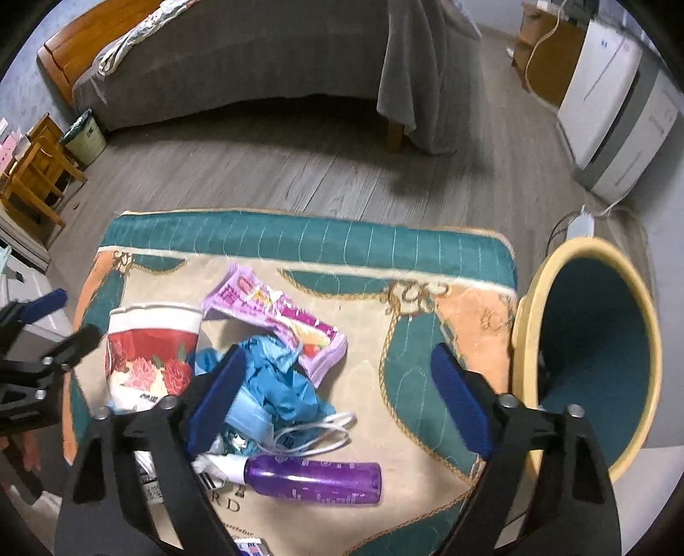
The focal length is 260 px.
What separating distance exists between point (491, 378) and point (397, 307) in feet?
0.309

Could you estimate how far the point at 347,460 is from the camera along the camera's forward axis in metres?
0.159

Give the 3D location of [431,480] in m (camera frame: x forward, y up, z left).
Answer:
(0.141, -0.145, -0.067)

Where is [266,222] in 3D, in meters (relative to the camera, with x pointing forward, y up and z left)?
(0.234, 0.053, 0.066)

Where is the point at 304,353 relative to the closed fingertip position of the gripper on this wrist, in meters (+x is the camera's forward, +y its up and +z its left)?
(0.040, -0.012, 0.024)

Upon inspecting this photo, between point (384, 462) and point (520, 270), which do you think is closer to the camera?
point (384, 462)

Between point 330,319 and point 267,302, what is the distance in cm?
5.1

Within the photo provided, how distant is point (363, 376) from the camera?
0.183 metres

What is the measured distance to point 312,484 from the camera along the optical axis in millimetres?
131

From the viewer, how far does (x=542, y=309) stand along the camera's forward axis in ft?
0.510

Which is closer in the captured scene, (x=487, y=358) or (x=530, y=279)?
(x=487, y=358)

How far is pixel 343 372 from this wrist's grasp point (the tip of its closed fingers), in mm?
65

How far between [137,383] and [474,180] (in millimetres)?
690

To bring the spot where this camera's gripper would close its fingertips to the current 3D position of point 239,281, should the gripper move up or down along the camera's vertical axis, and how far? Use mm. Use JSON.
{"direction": "up", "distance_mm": 36}

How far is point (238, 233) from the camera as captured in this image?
233mm

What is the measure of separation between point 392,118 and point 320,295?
0.393 meters

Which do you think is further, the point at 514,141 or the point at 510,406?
the point at 514,141

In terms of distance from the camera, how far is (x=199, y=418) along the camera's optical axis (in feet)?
0.211

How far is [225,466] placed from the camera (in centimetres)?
13.8

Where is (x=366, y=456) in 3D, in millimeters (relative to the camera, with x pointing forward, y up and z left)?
(158, -127, -20)

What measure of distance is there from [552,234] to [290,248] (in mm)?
613

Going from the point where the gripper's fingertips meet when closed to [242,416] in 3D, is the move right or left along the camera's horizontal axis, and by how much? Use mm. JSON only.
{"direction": "left", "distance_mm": 58}

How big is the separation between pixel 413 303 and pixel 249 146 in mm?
675

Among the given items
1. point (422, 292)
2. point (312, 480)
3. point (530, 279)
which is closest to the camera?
point (312, 480)

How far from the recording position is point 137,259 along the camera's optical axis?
0.791 feet

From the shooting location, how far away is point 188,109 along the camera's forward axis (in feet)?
2.148

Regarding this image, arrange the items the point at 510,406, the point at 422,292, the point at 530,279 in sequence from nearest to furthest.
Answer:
the point at 510,406, the point at 422,292, the point at 530,279
